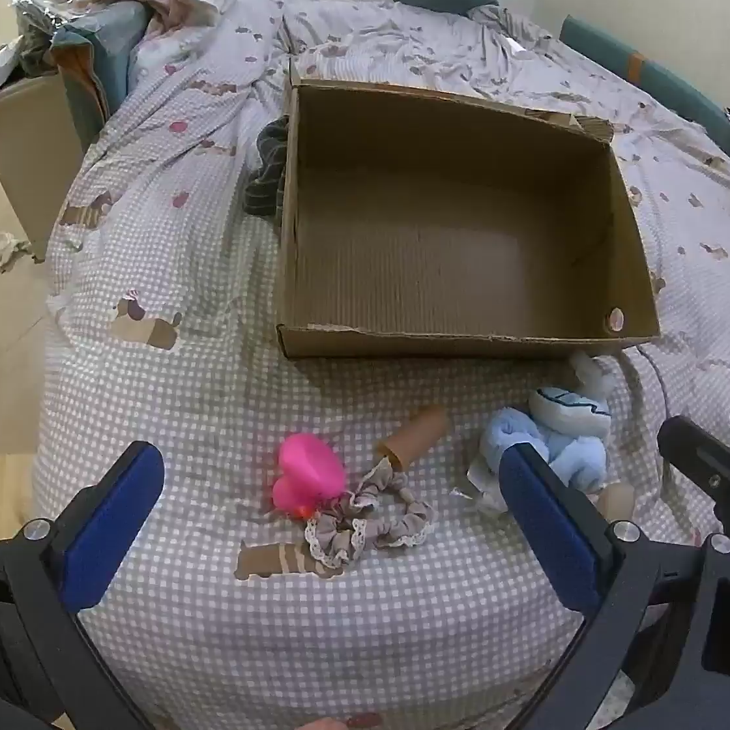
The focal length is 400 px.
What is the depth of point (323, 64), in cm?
62.7
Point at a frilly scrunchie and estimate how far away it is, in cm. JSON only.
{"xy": [369, 519], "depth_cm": 22.0}
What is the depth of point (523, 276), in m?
0.34
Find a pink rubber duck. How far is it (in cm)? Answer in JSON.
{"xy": [307, 476], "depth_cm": 21.1}
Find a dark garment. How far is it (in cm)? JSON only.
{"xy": [271, 170], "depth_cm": 36.3}
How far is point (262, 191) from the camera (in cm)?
37.2
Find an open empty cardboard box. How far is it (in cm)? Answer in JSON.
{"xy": [453, 222], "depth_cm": 35.2}
